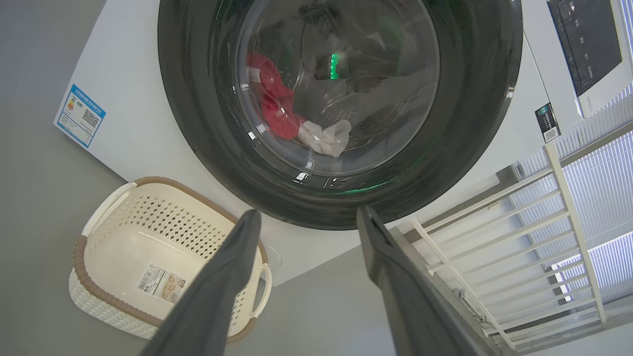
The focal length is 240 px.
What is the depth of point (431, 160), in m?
0.345
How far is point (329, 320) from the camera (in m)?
0.709
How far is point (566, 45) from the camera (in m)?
0.291
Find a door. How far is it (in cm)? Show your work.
Pixel: (198, 123)
Endpoints: (174, 115), (504, 115)
Apparent size = 504 - 174 = 330 px
Actual size ≈ 44.5 cm
Depth = focal length × actual size / apparent size = 240 × 44.5 / 330 = 32.4 cm
